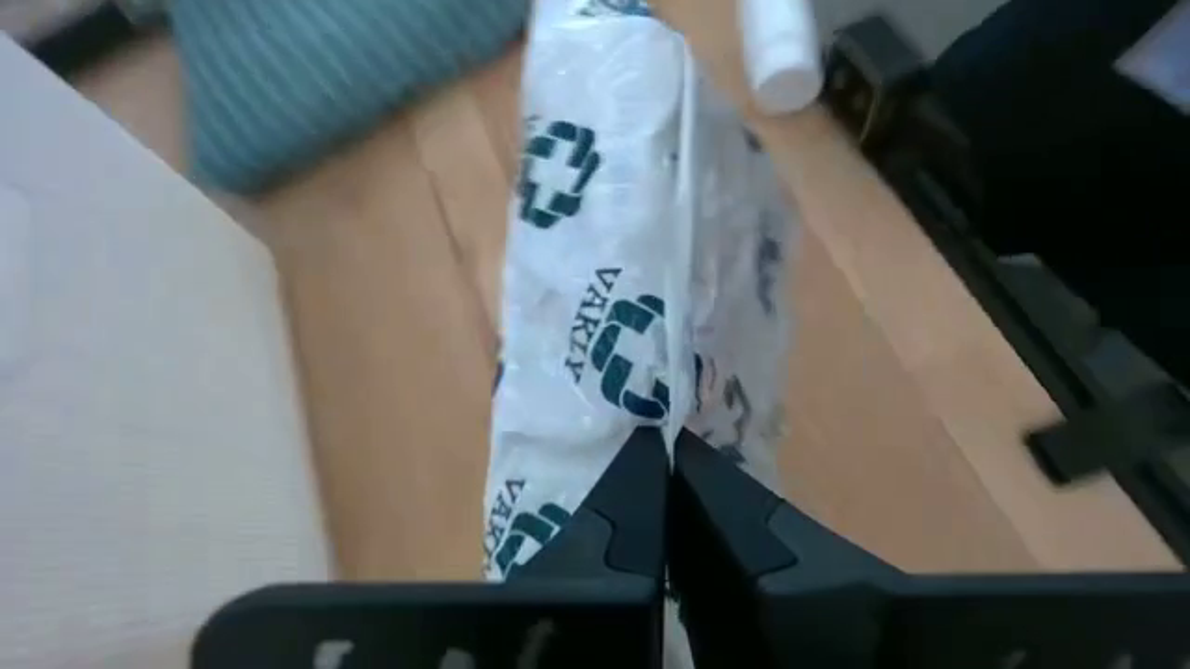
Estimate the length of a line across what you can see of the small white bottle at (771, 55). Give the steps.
Actual size ≈ 4.0 cm
Edges: (744, 59), (819, 48)
Size in pixels = √((819 − 744)² + (59 − 48)²) = 76 px
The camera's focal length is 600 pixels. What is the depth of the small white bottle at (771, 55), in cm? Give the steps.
Depth = focal length × actual size / size in pixels = 600 × 4.0 / 76 = 31.6 cm
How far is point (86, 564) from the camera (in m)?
0.192
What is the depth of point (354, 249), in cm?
38.6
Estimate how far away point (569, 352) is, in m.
0.115
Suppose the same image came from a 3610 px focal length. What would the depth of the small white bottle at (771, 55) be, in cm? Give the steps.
Depth = focal length × actual size / size in pixels = 3610 × 4.0 / 76 = 190.0 cm
